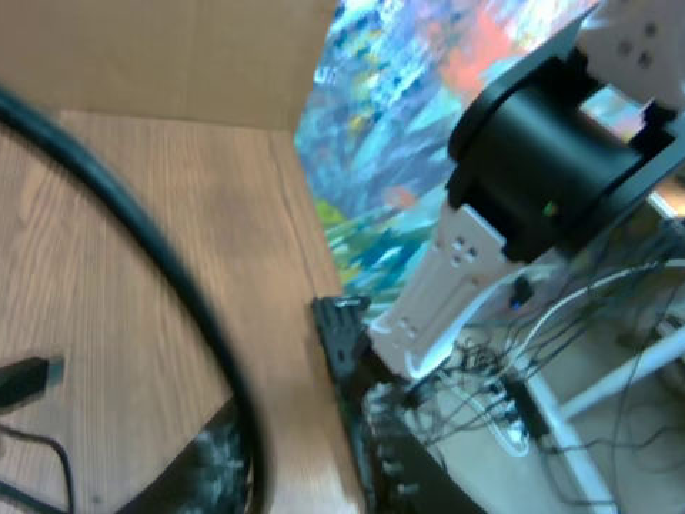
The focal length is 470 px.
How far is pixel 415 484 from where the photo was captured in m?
0.06

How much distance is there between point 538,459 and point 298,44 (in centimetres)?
155.0

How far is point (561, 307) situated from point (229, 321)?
166.5 cm

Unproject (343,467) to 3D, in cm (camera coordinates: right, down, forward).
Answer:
(0.0, 23.3, 51.2)

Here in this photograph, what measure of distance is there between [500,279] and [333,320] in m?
0.36

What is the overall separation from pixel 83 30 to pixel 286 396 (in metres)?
0.59

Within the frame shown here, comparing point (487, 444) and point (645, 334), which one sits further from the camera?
point (645, 334)

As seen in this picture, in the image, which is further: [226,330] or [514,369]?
[514,369]

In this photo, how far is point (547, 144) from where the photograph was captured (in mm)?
230

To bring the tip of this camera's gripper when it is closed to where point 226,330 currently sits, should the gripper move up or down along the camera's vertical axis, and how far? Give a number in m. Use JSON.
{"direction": "down", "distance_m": 0.058}

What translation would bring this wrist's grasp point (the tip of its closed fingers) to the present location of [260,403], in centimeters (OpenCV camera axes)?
(-8.8, 13.5, 43.5)

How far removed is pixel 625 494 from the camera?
164.5 cm

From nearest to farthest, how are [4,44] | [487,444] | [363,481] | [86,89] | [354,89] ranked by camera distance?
1. [363,481]
2. [4,44]
3. [86,89]
4. [354,89]
5. [487,444]

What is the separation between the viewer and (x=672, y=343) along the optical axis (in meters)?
1.42

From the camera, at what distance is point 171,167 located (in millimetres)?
729

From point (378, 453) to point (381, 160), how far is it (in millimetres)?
1005

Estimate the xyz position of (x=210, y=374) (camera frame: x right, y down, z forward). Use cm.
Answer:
(-15.4, 13.7, 53.1)

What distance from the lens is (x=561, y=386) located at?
6.121 feet

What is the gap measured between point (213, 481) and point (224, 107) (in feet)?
2.72

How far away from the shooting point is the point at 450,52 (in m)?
0.89

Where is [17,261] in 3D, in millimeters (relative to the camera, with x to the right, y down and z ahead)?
(-395, 6, 537)

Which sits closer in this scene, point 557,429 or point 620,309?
point 557,429

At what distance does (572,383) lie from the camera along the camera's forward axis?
1.90 metres

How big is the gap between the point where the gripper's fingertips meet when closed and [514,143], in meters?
0.19

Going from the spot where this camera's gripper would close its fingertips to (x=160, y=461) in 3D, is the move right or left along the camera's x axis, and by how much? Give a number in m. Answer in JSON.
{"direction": "left", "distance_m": 0.176}

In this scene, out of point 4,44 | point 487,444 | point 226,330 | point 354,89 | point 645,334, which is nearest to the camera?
point 226,330

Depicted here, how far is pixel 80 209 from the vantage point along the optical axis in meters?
0.62
